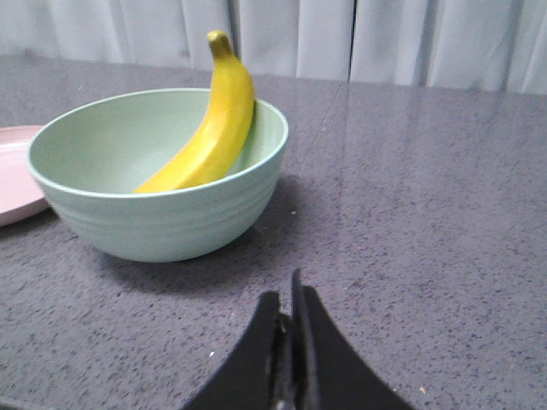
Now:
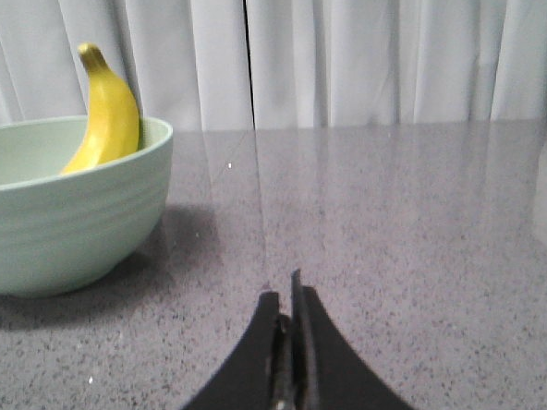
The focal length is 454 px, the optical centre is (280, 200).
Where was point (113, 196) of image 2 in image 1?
[236, 198]
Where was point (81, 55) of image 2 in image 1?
[211, 42]
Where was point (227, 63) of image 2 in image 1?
[332, 10]
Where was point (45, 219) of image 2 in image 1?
[182, 217]
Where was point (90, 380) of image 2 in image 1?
[210, 354]
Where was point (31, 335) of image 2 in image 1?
[160, 300]
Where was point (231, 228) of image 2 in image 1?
[325, 210]
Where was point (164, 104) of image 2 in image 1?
[262, 46]
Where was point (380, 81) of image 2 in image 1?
[493, 44]
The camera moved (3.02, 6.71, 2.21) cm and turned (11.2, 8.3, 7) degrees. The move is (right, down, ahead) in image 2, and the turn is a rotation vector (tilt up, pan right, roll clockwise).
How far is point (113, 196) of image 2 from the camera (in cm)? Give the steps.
Same point in image 1: (236, 198)
Lens distortion: small
Corrected for the turn = (236, 198) rotated by (-11.2, -8.3, -7) degrees = (172, 299)
Shift in y = 299 - 196 = 103 px
Pixels from centre = 299 - 200 = 99 px
Depth = (focal length * move down - pixels from centre * move ahead) / shift = (454 * 6.71 - 99 * 2.21) / 103 = (3046.34 - 218.79) / 103 = 2827.55 / 103 = 27.5 cm
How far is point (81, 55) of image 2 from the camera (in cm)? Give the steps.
Same point in image 1: (211, 42)
Lens distortion: small
Corrected for the turn = (211, 42) rotated by (-11.2, -8.3, -7) degrees = (133, 146)
Shift in y = 146 - 55 = 91 px
Pixels from centre = 146 - 200 = -54 px
Depth = (focal length * move down - pixels from centre * move ahead) / shift = (454 * 6.71 - (-54) * 2.21) / 91 = (3046.34 - (-119.34)) / 91 = 3165.68 / 91 = 34.8 cm
